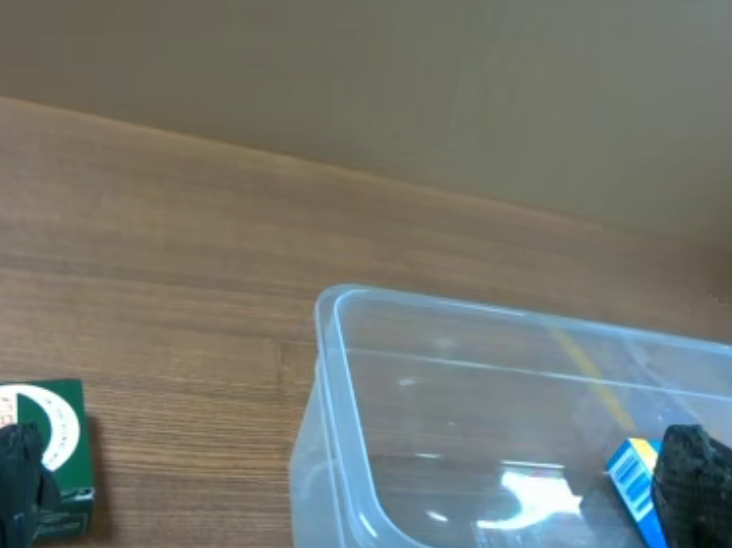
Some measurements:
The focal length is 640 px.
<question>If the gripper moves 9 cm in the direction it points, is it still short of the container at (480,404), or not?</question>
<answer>yes</answer>
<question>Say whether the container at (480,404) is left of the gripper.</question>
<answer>no</answer>
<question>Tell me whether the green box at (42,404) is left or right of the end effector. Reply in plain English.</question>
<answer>Should be left.</answer>
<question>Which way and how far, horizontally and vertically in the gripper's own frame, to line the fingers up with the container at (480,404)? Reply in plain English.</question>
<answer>It's 6.6 cm right and 15.4 cm down.</answer>
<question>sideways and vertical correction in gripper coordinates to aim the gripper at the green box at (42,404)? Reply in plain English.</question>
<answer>The gripper should go 13.1 cm left and 11.0 cm down.</answer>
